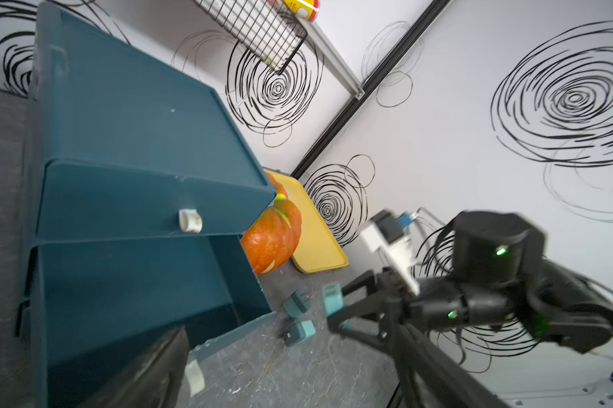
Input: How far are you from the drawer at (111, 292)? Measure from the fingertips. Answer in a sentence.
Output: Measured at the fingertips, my distance to the drawer at (111, 292) is 8.6 in.
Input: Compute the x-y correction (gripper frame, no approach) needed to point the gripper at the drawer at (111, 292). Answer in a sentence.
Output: Aligning the claw with the drawer at (111, 292) in the gripper's frame takes 6.9 in to the left and 3.3 in down.
